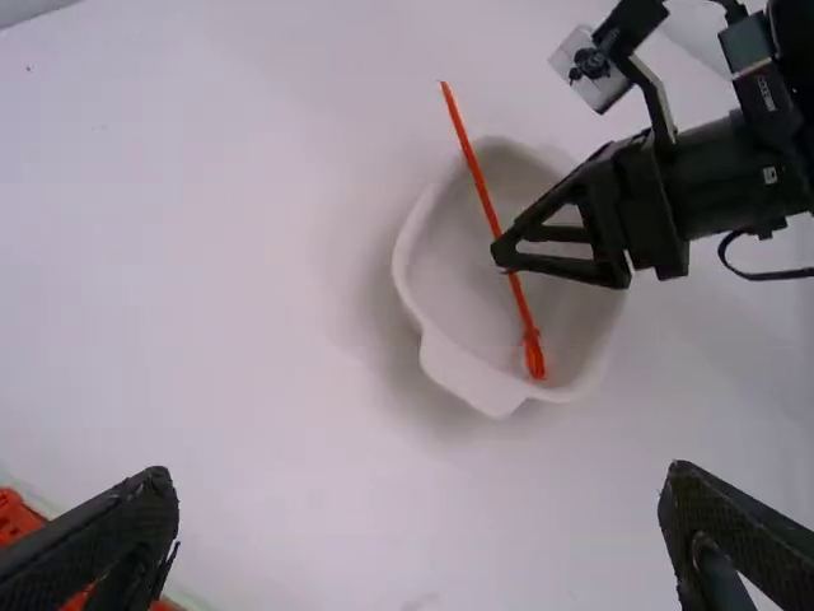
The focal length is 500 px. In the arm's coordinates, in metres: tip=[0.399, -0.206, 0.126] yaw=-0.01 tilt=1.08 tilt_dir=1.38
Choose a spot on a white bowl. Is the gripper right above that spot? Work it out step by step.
White bowl: pixel (455, 295)
Spot straight below the gripper: (306, 577)
Error right in the image ≈ 0.077 m
Error up in the image ≈ 0.168 m
Image right, in the arm's axes = (cos(yaw), sin(yaw)) = (cos(-0.01), sin(-0.01)) = (1.000, -0.010)
Image up, in the arm's axes = (-sin(yaw), cos(yaw)) = (0.010, 1.000)
Move = error right * image right + error up * image up = 0.077 * (1.000, -0.010) + 0.168 * (0.010, 1.000) = (0.079, 0.167) m
Goal = tip + move = (0.399, -0.206) + (0.079, 0.167) = (0.478, -0.039) m
Length of the move = sqrt(0.079^2 + 0.167^2) = 0.185 m
Lined up (within 0.02 m)? 0.185 >= 0.02, so no
